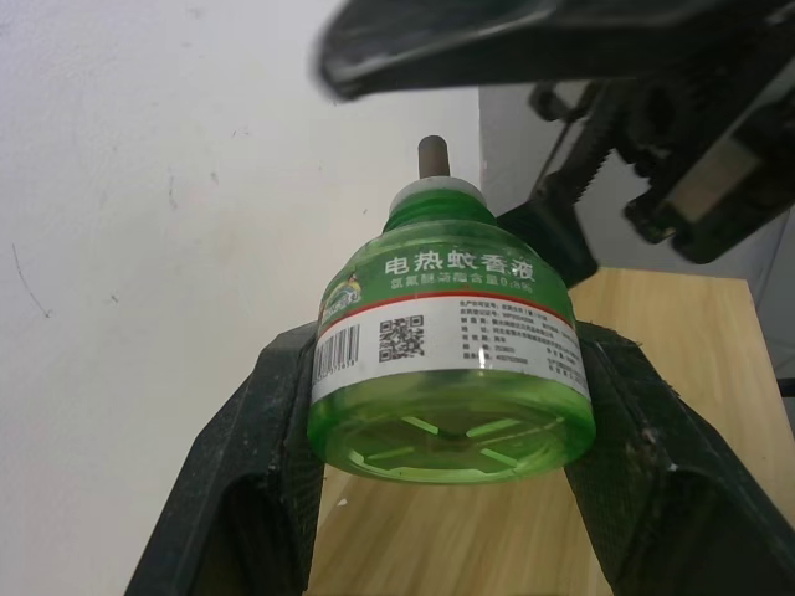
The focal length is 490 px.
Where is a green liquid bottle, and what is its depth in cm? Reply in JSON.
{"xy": [449, 337], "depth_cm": 6.1}
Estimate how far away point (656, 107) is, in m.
0.09
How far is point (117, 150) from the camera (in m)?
0.21
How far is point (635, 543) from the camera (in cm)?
6.3
